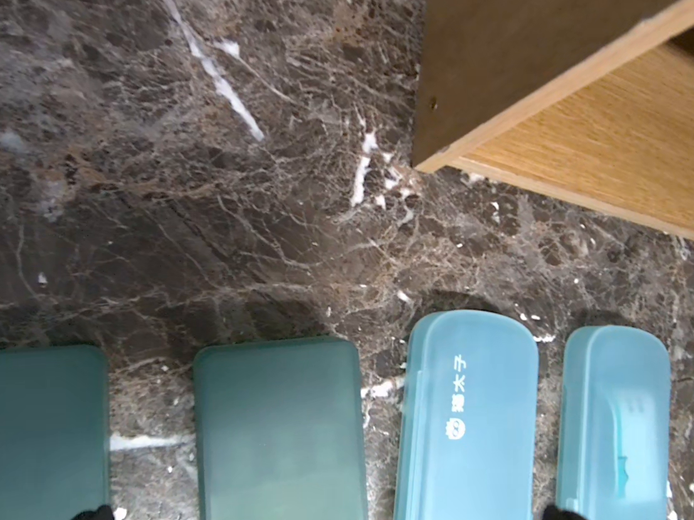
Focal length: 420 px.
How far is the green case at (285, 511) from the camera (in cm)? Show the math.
Real size ≈ 6.6 cm
Endpoints: (201, 516), (366, 507)
Size in pixels = sqrt((366 - 201)^2 + (516 - 507)^2) = 165 px
Depth = focal length * real size / size in pixels = 420 * 6.6 / 165 = 16.8 cm
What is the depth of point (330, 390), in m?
0.177
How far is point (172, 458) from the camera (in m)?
0.178
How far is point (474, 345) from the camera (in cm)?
21.4
